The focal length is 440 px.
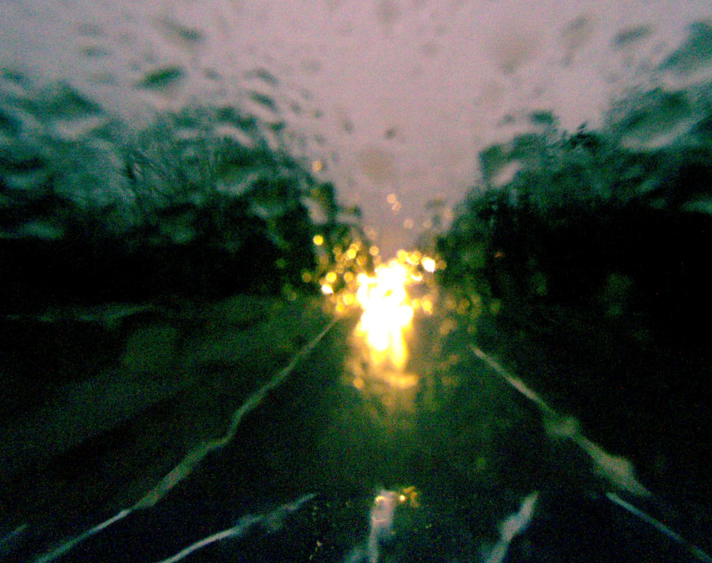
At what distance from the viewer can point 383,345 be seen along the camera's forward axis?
1017 centimetres

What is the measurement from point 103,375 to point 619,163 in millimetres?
32611

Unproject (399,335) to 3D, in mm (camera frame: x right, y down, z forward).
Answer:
(1136, 1368, 11013)

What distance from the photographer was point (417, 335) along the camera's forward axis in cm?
1101

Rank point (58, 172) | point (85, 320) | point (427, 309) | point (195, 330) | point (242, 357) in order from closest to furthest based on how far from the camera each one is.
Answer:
point (242, 357), point (195, 330), point (427, 309), point (85, 320), point (58, 172)

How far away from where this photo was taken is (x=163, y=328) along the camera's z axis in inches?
619

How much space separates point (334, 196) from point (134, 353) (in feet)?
175

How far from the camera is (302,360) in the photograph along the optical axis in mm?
8623

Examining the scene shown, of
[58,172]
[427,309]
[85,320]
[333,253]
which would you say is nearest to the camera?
[427,309]

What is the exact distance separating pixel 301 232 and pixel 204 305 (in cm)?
3554

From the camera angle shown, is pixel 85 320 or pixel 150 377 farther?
pixel 85 320

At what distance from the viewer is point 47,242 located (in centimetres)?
3676

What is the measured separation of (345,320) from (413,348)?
5.92 m

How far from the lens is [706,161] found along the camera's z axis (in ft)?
68.8

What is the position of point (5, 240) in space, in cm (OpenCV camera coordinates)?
(-970, -117, 1298)

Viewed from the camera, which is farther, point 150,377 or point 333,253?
point 333,253

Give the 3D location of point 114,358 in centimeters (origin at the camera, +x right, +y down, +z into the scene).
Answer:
(-517, 166, 992)

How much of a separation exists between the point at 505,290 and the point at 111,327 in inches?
1299

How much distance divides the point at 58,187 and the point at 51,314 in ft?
69.1

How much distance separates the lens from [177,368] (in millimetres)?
8849

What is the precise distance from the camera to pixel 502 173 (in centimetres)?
4192

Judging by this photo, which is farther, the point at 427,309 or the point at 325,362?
the point at 427,309

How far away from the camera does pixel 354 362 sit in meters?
8.15
